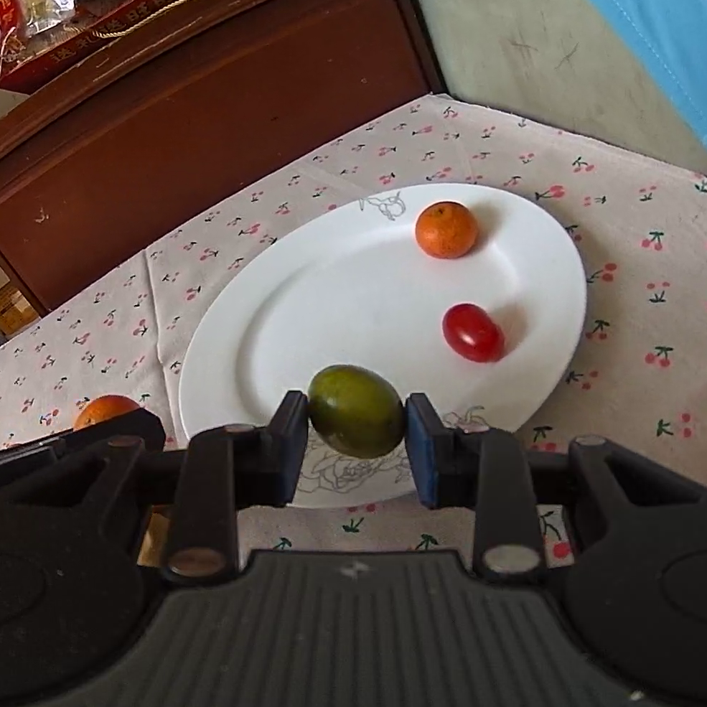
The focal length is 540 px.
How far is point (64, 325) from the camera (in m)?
0.396
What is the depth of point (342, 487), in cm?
18.4
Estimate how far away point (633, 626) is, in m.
0.041
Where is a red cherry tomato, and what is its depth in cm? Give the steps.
Location: (473, 333)
Edges: (448, 309), (498, 359)
Apparent span = sqrt((498 - 448)**2 + (359 - 309)**2) = 71 px
True span ~ 2.9 cm
Distance = focal length * true span / apparent span = 540 * 2.9 / 71 = 22.1 cm
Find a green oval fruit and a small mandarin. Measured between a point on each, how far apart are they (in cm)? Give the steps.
Green oval fruit: pixel (354, 419), depth ~ 13.6 cm
Small mandarin: pixel (447, 228), depth ~ 25.9 cm
Offset across the image ~ 7.7 cm
Depth offset = 25.9 - 13.6 = 12.3 cm
Total distance = sqrt(offset across the image**2 + depth offset**2) = sqrt(7.7**2 + 12.3**2) = 14.5 cm
